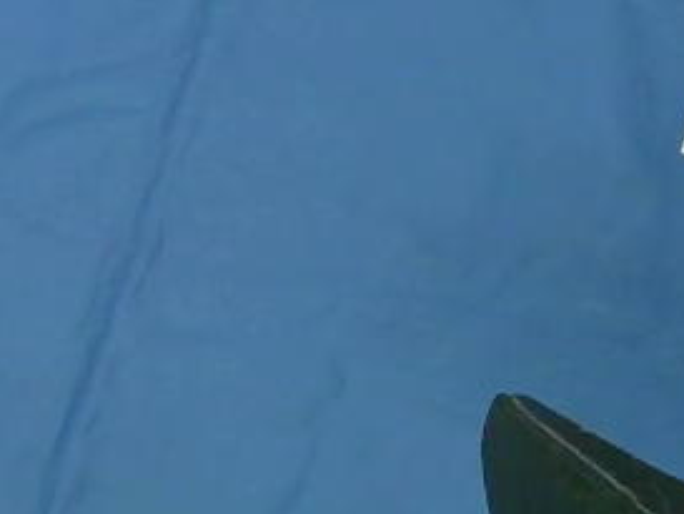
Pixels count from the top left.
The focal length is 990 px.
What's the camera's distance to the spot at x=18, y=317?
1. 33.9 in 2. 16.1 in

2

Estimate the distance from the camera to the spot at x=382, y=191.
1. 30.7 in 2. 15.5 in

2

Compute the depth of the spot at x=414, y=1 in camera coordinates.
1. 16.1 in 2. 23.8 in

1

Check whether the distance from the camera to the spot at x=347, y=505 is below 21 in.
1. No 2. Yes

2

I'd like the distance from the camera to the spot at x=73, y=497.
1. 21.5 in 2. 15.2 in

2

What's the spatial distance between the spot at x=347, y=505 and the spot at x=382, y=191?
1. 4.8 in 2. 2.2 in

1

